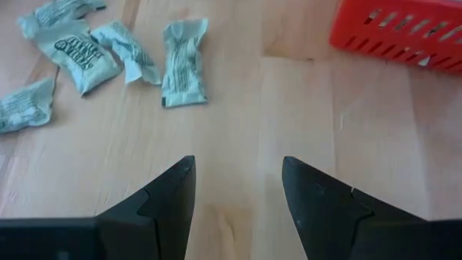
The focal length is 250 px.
1. In the wrist camera image, what side-to-side and up-down translation aligns the tool tip with the pale green paper packet at (112, 35)?
left 0.076 m; up 0.054 m
2. In the wrist camera image, what side-to-side and up-down translation aligns the tool tip with the red basket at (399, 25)?
right 0.077 m; up 0.059 m
